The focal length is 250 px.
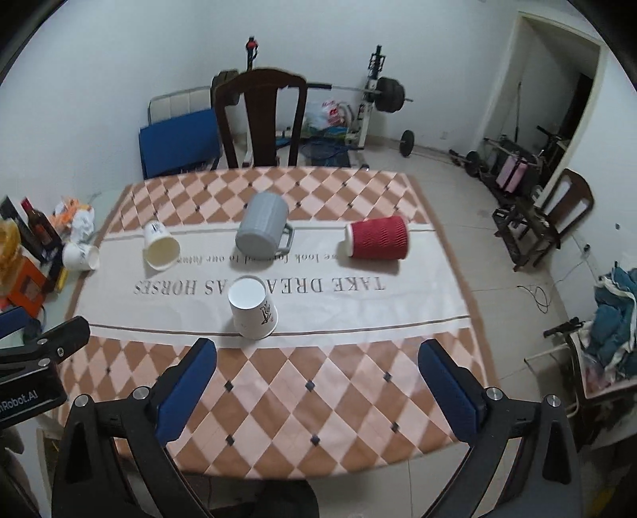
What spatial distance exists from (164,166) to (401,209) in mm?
1179

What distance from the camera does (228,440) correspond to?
26.1 centimetres

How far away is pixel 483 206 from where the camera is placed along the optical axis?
1885mm

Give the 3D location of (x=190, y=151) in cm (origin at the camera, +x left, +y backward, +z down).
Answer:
(65.1, -104.1, -61.6)

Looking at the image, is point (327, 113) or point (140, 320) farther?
point (327, 113)

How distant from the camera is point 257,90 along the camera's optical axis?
2.702 feet

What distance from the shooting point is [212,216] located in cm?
49.1

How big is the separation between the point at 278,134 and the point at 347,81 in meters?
0.817

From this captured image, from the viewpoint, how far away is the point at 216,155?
3.639 feet

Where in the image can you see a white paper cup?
(253, 308)

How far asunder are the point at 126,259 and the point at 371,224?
0.507 m

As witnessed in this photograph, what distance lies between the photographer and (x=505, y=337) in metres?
1.121

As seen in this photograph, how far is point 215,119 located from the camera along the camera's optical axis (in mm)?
1008

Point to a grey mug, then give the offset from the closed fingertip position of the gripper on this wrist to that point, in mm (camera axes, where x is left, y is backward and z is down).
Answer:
(264, 229), offset (85, -255, -101)

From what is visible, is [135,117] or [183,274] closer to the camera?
[183,274]

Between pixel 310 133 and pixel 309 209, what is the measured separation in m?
1.579

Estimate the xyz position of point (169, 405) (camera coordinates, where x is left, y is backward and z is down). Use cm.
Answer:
(5.4, -6.8, 5.0)

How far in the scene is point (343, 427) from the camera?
28.7 cm

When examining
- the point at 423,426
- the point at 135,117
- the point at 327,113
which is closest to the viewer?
the point at 423,426

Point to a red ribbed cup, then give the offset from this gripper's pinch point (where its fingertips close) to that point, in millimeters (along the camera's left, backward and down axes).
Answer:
[377, 238], offset (-104, -280, -91)
